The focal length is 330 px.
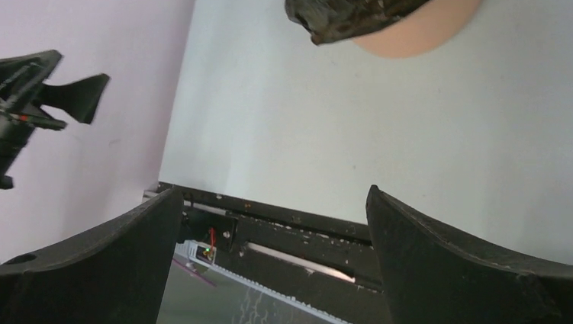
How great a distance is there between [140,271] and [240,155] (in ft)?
2.05

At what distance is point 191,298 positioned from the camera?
736 millimetres

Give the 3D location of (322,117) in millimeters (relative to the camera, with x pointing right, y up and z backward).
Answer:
(65, 81, -603)

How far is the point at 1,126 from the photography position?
0.39 metres

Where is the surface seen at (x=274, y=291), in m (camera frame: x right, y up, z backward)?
(-0.023, -0.236, -0.598)

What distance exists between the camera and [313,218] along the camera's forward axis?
578 millimetres

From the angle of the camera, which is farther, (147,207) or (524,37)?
(524,37)

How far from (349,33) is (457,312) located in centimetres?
37.8

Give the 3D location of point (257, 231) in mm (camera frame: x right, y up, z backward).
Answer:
(-58, -137, -650)

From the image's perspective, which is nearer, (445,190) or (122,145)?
(445,190)

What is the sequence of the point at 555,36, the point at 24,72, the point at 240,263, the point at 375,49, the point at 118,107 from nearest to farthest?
the point at 24,72, the point at 555,36, the point at 375,49, the point at 240,263, the point at 118,107

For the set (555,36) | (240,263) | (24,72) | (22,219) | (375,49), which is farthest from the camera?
(22,219)

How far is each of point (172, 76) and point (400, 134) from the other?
0.74 metres

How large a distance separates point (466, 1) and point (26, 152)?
0.91m

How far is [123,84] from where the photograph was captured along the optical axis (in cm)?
88.0

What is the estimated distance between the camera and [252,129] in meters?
0.71

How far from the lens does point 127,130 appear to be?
0.90m

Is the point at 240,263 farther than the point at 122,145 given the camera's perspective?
No

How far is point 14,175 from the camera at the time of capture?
0.71 metres

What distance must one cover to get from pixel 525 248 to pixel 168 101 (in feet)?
3.01

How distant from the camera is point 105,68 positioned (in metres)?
0.84

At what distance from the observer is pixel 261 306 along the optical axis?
609 mm

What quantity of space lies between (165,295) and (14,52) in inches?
25.55
